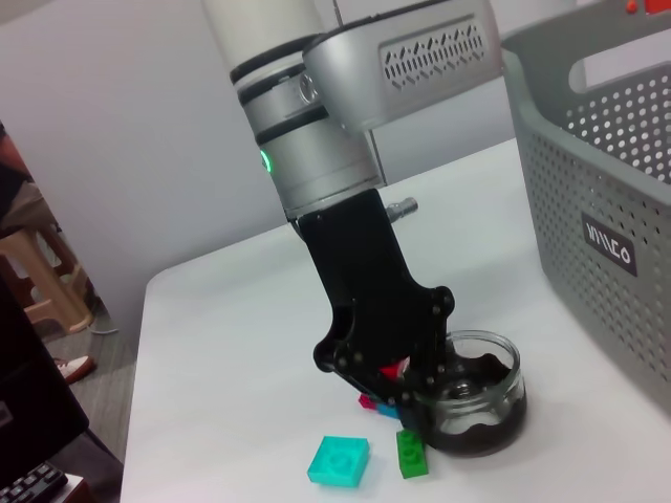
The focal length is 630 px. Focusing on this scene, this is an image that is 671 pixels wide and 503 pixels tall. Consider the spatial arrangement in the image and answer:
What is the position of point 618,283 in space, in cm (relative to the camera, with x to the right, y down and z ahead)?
(15.8, 1.7, 36.7)

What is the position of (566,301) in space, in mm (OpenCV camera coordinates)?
(167, 35, 476)

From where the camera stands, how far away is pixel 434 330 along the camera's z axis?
381 millimetres

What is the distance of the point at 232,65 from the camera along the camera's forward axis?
0.34m

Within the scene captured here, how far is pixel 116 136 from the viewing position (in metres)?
0.73

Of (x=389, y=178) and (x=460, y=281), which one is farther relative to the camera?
(x=389, y=178)

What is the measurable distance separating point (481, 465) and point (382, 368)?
0.09 m

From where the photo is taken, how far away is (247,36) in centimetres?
33.2

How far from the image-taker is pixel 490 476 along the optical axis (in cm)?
37.7

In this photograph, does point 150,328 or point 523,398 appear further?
point 150,328

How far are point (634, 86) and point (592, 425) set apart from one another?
27.9 cm

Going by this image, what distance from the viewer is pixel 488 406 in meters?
0.38

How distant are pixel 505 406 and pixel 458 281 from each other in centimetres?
19.4

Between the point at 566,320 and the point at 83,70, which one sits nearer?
the point at 566,320

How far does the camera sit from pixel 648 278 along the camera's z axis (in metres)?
0.33

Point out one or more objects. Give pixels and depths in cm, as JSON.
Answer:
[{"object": "teacup", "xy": [481, 402], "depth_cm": 37.6}]

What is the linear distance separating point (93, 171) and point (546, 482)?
593 millimetres

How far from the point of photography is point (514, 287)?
52.9 centimetres
